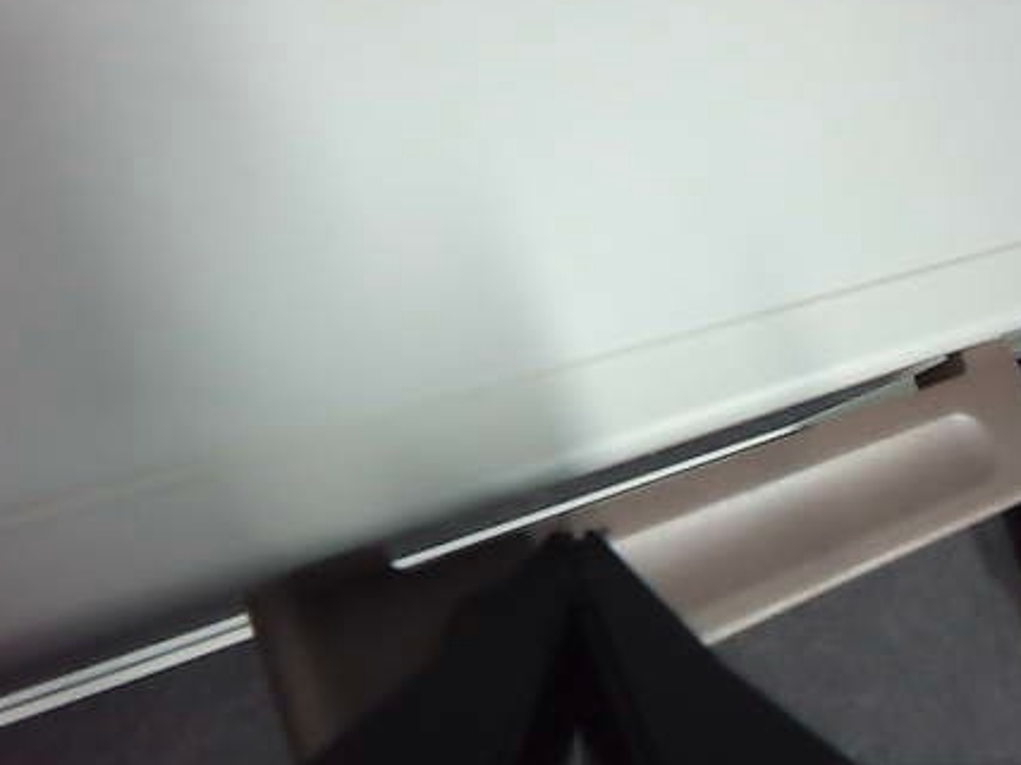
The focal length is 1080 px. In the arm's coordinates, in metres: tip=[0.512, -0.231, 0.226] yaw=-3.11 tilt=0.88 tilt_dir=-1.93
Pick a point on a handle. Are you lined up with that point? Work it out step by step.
Handle: pixel (842, 505)
Spot straight below the gripper: (260, 757)
Gap right in the picture ~ 0.049 m
Gap up in the picture ~ 0.021 m
Picture right, in the arm's axes = (cos(yaw), sin(yaw)) = (cos(-3.11), sin(-3.11)) = (-1.000, -0.032)
Picture up, in the arm's axes = (-sin(yaw), cos(yaw)) = (0.032, -1.000)
Move = gap right * picture right + gap up * picture up = 0.049 * (-1.000, -0.032) + 0.021 * (0.032, -1.000) = (-0.048, -0.023) m
Goal = tip + move = (0.512, -0.231) + (-0.048, -0.023) = (0.464, -0.254) m
Length of the move = sqrt((-0.048)**2 + (-0.023)**2) = 0.053 m
Lined up (within 0.02 m)? 0.053 >= 0.02, so no
